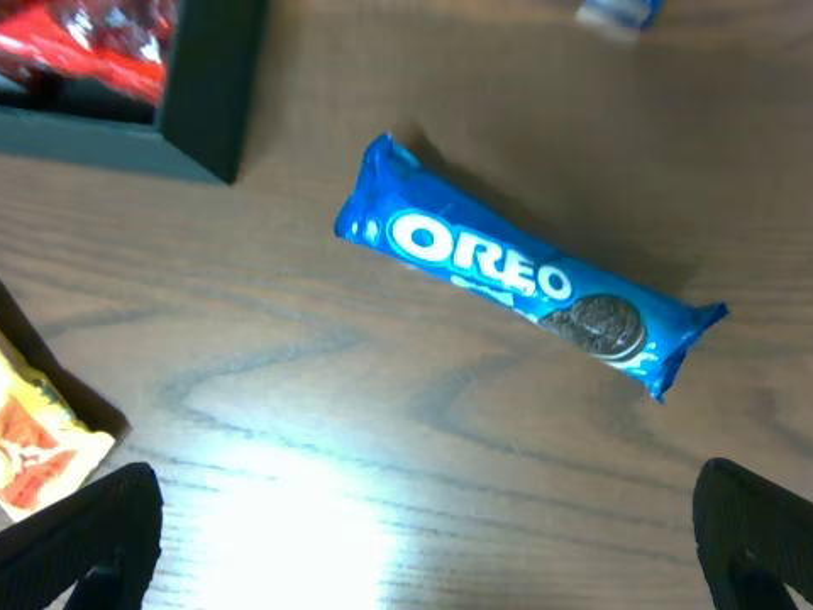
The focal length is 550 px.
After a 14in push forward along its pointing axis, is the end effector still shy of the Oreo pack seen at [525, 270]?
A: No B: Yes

A

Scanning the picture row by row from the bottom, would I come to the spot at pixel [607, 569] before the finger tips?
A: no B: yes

B

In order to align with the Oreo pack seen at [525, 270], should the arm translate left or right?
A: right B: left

A

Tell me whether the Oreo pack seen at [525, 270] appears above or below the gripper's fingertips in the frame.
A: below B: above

B

